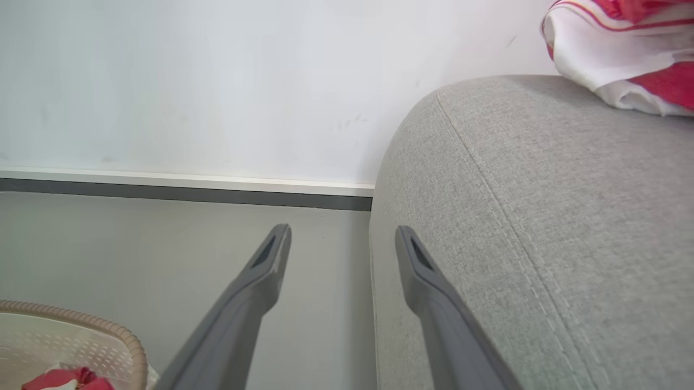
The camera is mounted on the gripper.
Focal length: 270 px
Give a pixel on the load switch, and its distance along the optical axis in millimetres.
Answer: I can't spot any load switch.
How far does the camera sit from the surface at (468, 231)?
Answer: Looks like 149 millimetres.
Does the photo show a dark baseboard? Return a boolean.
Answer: True
